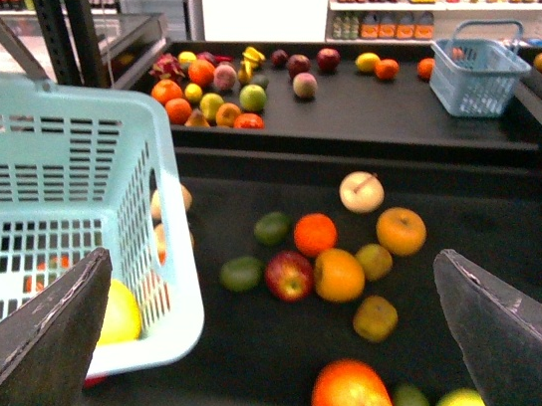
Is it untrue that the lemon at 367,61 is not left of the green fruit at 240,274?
no
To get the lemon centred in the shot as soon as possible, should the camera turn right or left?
right
